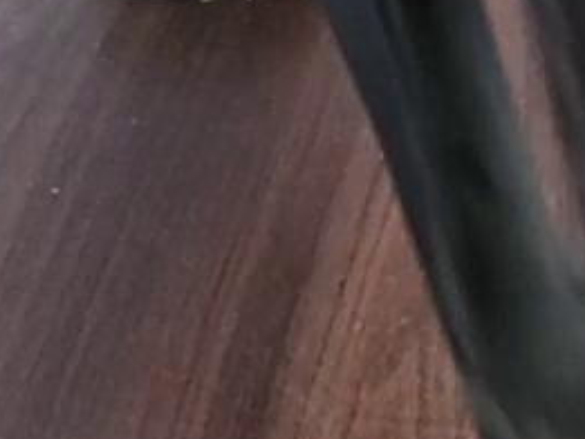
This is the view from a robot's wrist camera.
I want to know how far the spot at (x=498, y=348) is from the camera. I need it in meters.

roughly 0.059 m

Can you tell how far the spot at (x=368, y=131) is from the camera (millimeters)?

roughly 249 mm

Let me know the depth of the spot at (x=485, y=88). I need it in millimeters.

roughly 64 mm

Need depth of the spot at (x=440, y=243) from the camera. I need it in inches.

roughly 2.4 in

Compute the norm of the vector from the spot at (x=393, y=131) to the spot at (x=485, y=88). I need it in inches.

roughly 0.4 in

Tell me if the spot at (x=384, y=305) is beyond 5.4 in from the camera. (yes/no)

yes

